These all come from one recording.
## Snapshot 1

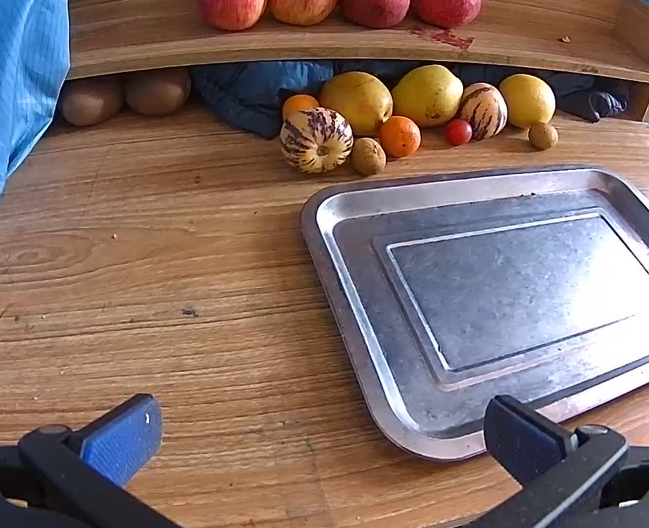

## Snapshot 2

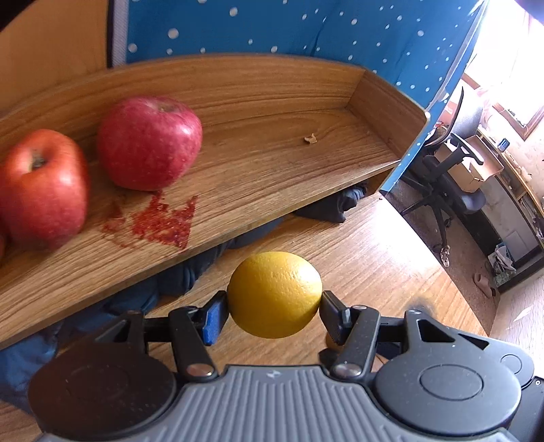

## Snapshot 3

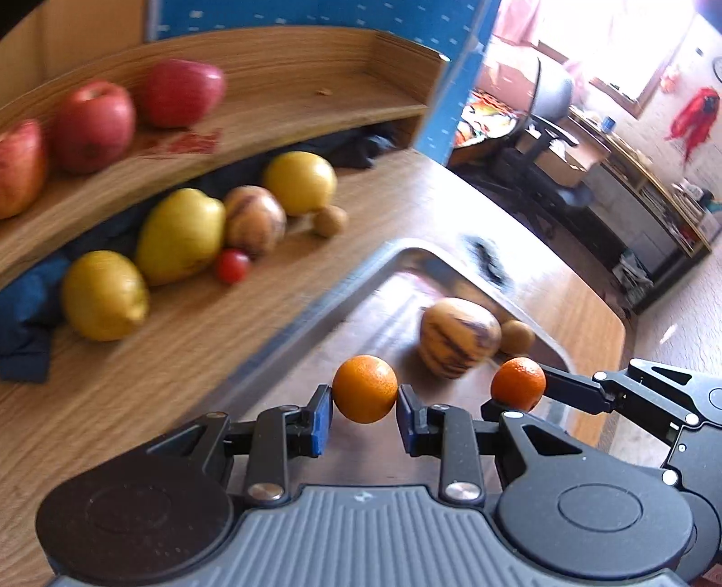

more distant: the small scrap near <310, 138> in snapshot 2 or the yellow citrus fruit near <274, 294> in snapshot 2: the small scrap
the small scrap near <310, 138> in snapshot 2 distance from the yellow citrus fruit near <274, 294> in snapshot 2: 16.5cm
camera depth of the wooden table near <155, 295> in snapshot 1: 28.9cm
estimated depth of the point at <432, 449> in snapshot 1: 22.1cm
